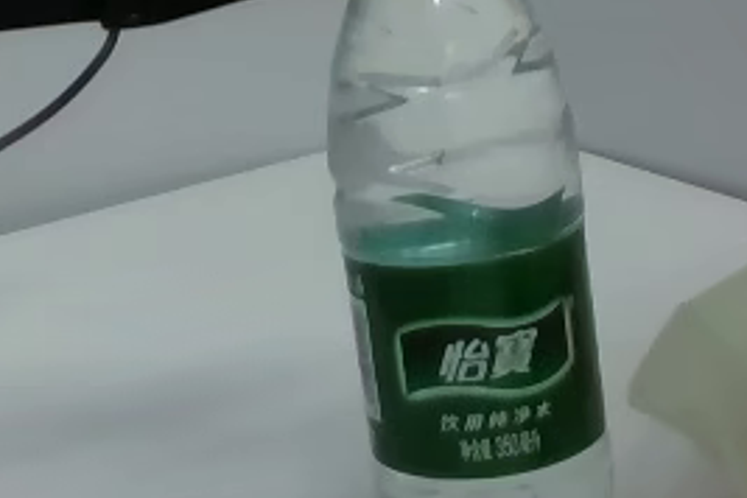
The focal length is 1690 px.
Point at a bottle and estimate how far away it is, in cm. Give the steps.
Pixel: (454, 172)
Edges: (343, 242), (581, 210)
Apparent span = √((581 − 343)² + (242 − 210)²) = 240 px
Actual span ≈ 5.7 cm
Depth = focal length × actual span / apparent span = 1690 × 5.7 / 240 = 40.1 cm
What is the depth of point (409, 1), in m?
0.384
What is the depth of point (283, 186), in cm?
88.3
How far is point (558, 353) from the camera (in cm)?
39.7
